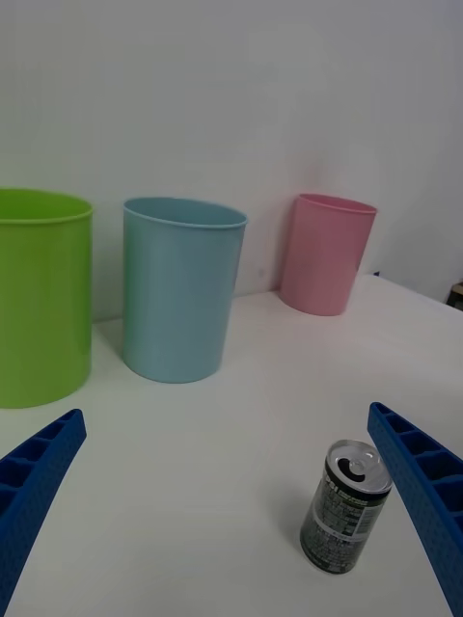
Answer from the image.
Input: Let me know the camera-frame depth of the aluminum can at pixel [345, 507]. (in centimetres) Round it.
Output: 28 centimetres.
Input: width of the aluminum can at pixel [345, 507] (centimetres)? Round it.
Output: 5 centimetres.
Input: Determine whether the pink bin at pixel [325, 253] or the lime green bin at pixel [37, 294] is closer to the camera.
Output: The lime green bin.
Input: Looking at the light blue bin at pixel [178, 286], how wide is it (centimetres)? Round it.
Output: 15 centimetres.
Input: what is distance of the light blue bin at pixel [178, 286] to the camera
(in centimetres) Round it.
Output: 46 centimetres.
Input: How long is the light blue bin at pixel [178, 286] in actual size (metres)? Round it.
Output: 0.27 metres.
